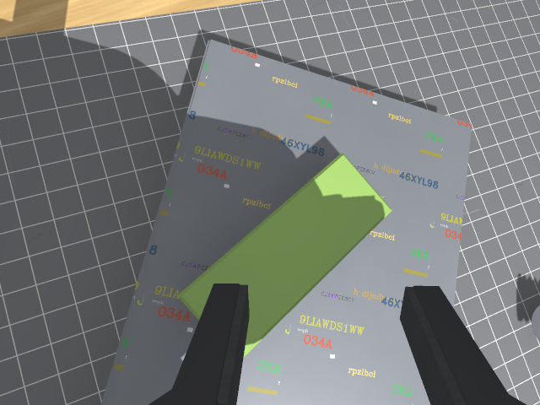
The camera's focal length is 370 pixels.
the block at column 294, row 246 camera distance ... 128 mm
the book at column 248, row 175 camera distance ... 146 mm
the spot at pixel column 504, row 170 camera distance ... 196 mm
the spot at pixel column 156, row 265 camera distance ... 134 mm
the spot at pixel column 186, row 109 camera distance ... 170 mm
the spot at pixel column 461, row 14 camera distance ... 211 mm
